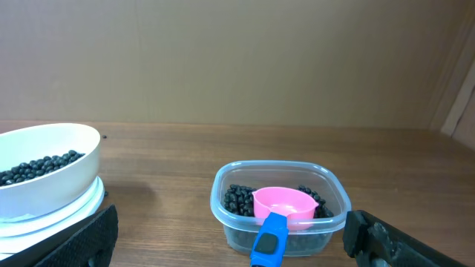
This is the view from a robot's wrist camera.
> how far to the pink scoop seen at (283, 200) from the fingertips
22.2 cm
> How far apart are the jaw tips and the bowl seen at (32, 197)?
27.6 cm
